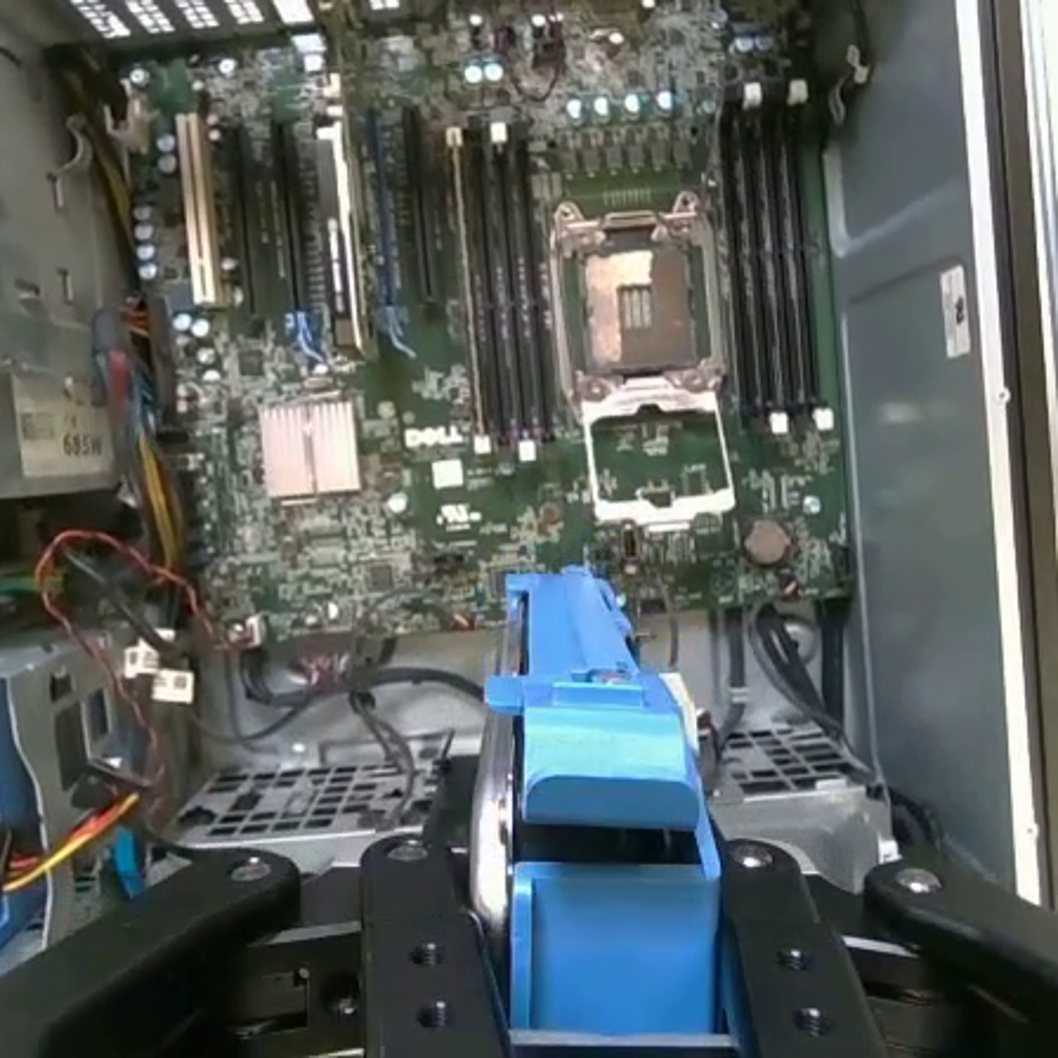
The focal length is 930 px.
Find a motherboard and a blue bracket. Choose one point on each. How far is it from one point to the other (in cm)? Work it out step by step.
Motherboard: at (485, 272), depth ≈ 43.2 cm
Blue bracket: at (608, 752), depth ≈ 9.8 cm
Offset across the image ≈ 13.5 cm
Depth offset = 43.2 - 9.8 = 33.4 cm
Total distance = √(offset across the image² + depth offset²) = √(13.5² + 33.4²) = 36.0 cm
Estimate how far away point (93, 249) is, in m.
0.404
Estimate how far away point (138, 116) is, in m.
0.419
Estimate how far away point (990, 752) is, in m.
0.310
